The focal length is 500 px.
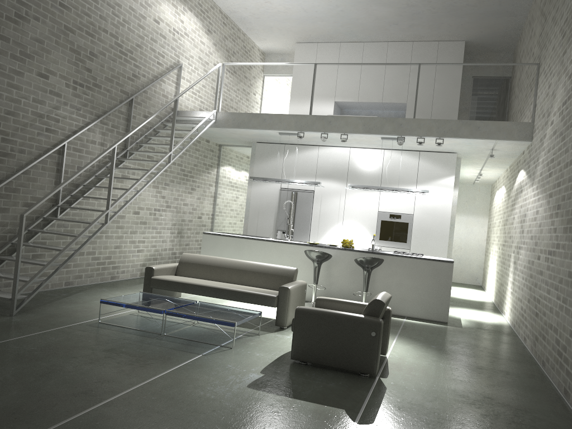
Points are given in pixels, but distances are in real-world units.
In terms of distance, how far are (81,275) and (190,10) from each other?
5737mm

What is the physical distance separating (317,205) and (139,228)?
3632 millimetres

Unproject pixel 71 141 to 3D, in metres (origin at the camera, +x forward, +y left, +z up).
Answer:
(7.27, 3.15, 1.08)

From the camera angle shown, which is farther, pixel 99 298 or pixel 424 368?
pixel 99 298

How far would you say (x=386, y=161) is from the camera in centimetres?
1003

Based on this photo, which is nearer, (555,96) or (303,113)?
(555,96)

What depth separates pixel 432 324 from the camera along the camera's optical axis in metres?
7.52

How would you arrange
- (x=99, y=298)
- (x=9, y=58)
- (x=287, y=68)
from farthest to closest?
(x=287, y=68), (x=99, y=298), (x=9, y=58)

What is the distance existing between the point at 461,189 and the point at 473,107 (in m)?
3.26

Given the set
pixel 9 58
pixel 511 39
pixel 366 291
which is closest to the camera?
pixel 9 58

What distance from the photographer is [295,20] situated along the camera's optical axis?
454 inches

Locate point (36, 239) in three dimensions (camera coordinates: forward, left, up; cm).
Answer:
(682, 344, -34)

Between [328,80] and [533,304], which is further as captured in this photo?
[328,80]

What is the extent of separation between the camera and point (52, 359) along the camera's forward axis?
4.14 meters

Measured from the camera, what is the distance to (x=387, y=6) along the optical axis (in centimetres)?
1035

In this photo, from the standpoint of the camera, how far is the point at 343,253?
8.31 metres

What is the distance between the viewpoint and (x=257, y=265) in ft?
23.0

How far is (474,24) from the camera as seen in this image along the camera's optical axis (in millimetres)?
10787

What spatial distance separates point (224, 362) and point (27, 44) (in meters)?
4.86

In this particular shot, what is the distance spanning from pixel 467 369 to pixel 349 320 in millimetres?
1558

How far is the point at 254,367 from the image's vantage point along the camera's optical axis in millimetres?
4501

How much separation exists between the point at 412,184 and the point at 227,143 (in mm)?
4434

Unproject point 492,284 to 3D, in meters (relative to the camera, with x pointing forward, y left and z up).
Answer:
(11.74, -4.89, -1.66)
